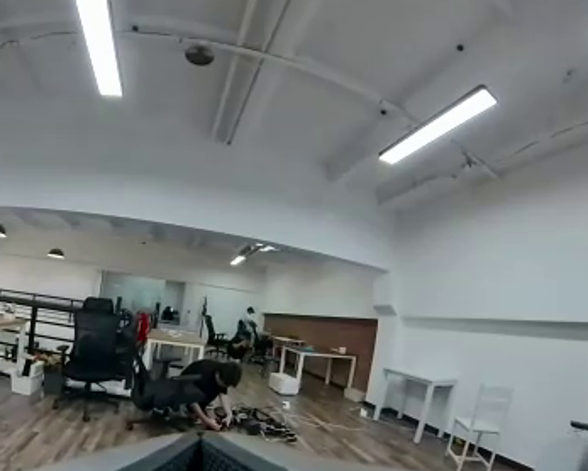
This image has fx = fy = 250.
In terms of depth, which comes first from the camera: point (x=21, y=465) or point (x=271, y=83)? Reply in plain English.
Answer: Point (x=21, y=465) is nearer the lens.
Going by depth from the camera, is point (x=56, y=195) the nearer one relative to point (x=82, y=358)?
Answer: no
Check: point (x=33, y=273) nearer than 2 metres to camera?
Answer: no
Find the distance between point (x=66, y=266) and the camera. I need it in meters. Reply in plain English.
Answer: About 3.90 metres.
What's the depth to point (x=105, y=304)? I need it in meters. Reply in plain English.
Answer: The depth is 2.17 metres.
